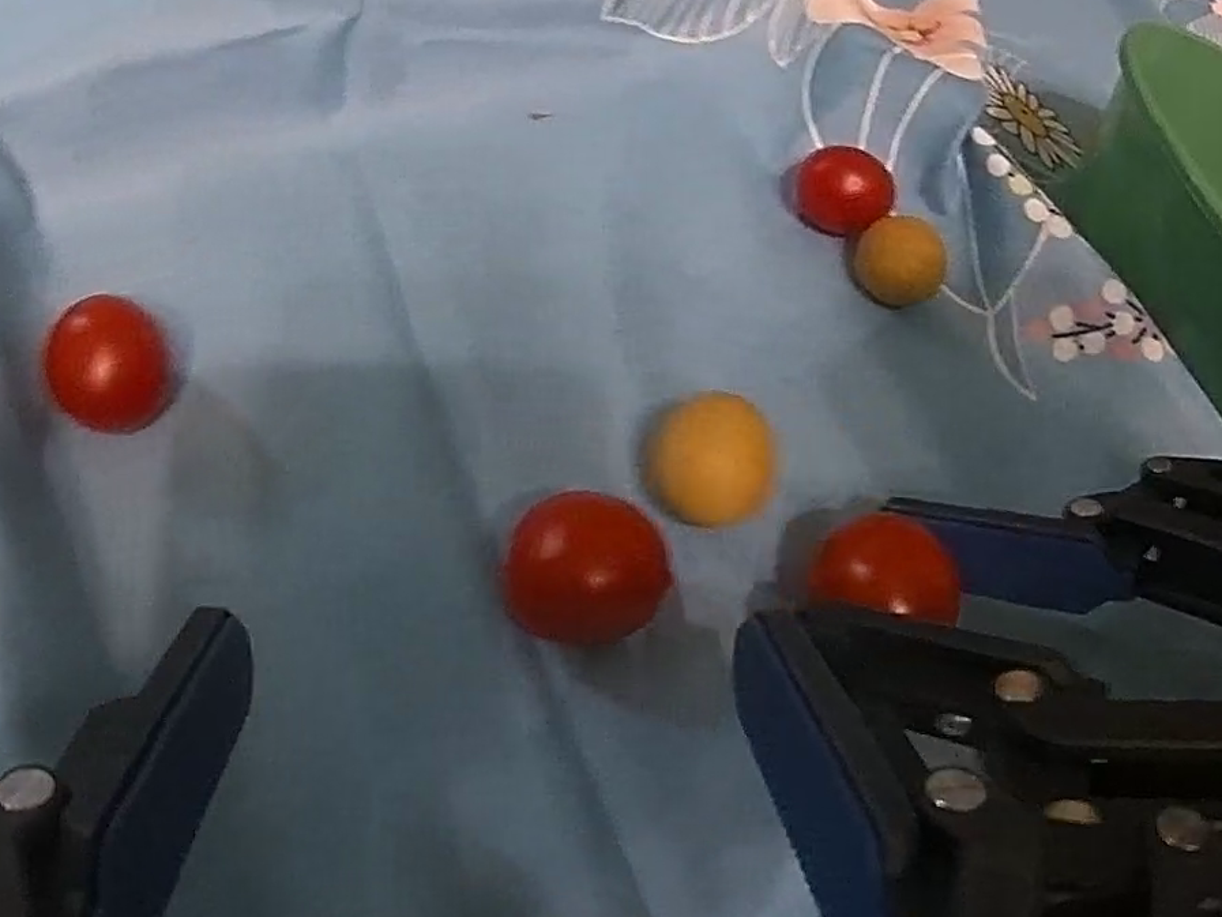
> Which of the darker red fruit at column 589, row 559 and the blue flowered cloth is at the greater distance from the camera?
It's the blue flowered cloth.
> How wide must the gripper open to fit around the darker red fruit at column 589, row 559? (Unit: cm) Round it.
Approximately 3 cm.
